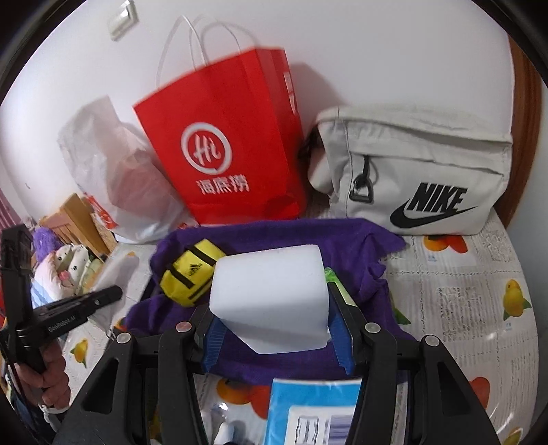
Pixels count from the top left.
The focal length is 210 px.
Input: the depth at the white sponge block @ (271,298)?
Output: 88 mm
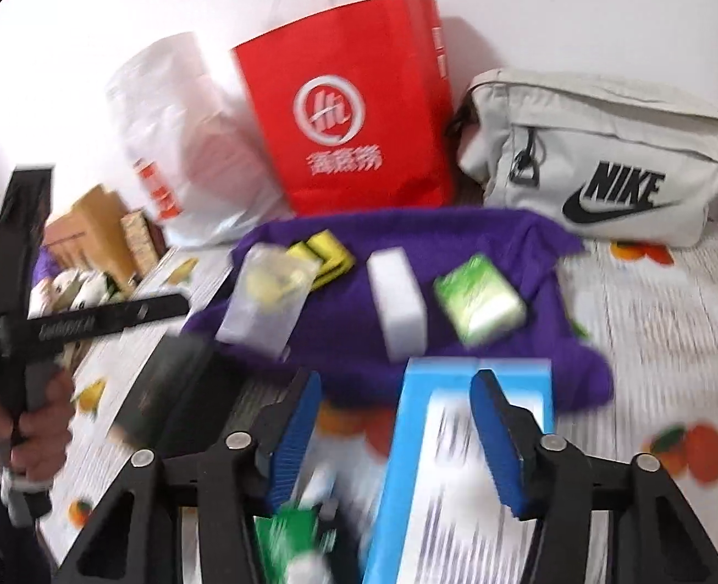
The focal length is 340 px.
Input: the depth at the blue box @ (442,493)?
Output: 140 mm
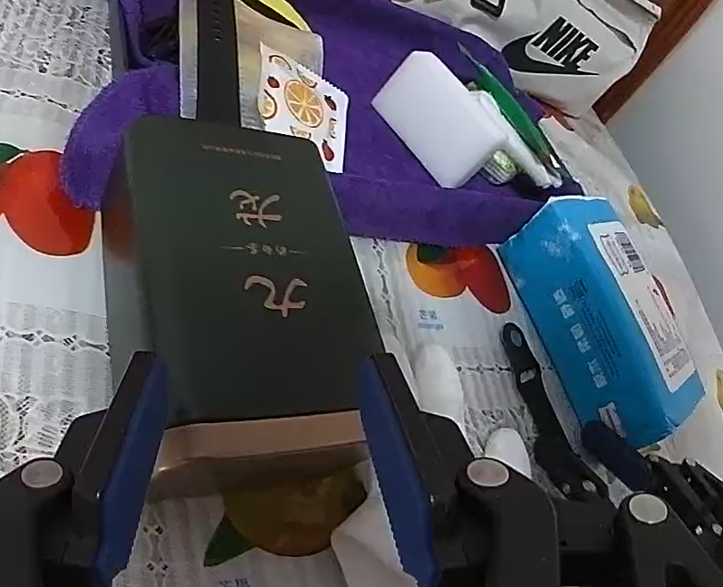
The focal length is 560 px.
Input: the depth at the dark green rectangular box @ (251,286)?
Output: 161 mm
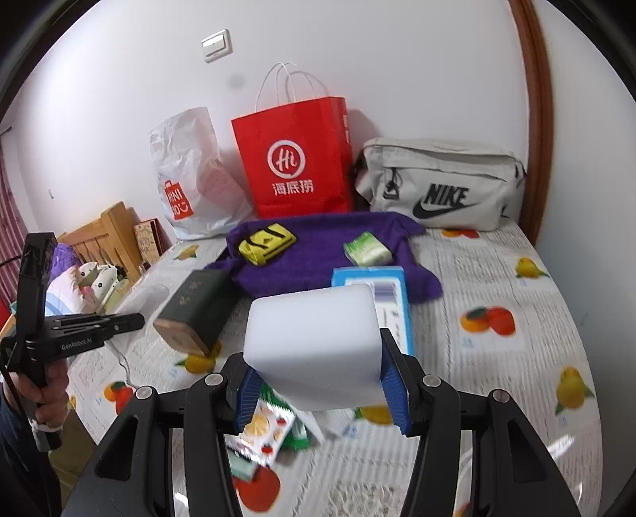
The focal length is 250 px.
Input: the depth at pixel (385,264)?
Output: 365 mm
